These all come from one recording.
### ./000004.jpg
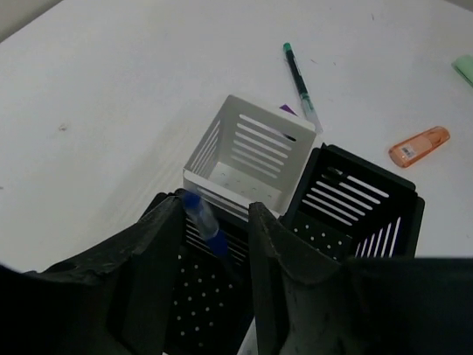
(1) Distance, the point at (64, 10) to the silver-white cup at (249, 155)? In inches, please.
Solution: 12.7 in
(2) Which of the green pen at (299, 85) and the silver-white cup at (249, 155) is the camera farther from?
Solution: That's the green pen.
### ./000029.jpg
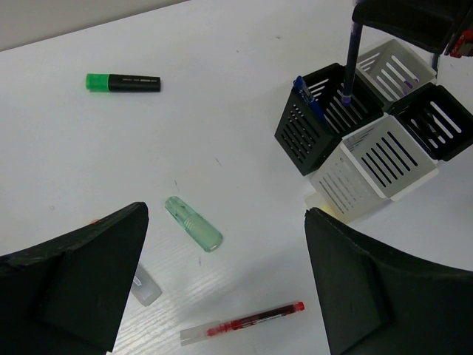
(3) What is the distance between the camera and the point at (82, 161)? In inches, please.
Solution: That's 15.1 in.
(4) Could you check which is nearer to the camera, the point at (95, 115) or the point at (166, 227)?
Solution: The point at (166, 227) is nearer.
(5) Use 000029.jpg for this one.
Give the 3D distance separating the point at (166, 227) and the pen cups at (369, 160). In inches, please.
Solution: The distance is about 11.0 in.
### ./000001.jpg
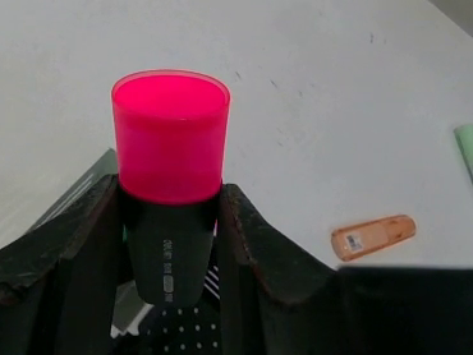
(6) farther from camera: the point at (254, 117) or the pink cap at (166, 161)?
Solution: The point at (254, 117) lies farther out.
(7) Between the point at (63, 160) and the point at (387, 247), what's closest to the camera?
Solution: The point at (63, 160).
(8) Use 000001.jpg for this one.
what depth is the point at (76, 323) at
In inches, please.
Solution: 3.8 in from the camera.
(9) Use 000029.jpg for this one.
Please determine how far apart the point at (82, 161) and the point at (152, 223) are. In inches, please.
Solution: roughly 5.1 in
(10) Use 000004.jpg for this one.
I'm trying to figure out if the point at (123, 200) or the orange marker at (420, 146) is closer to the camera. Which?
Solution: The nearer one is the point at (123, 200).
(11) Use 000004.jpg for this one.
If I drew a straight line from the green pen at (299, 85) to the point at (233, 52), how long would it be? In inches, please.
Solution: 3.8 in or so.
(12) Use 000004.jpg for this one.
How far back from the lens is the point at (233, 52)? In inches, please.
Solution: Its depth is about 17.2 in.
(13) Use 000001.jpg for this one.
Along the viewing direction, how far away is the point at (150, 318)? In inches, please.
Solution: I'd say 10.4 in.
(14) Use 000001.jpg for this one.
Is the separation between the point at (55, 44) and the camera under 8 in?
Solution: no
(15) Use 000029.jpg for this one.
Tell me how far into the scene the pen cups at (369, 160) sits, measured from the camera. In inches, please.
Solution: The depth is 15.2 in.
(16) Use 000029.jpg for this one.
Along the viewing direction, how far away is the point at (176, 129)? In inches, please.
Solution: I'd estimate 16.3 in.
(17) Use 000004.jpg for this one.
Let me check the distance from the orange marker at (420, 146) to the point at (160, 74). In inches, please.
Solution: Roughly 12.2 in in a straight line.
